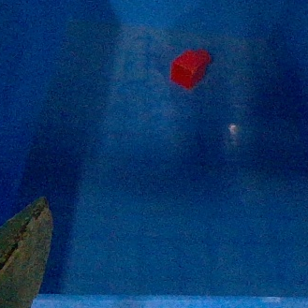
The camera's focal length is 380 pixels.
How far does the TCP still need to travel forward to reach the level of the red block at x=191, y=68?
378 mm
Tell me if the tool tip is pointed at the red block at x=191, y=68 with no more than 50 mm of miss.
No
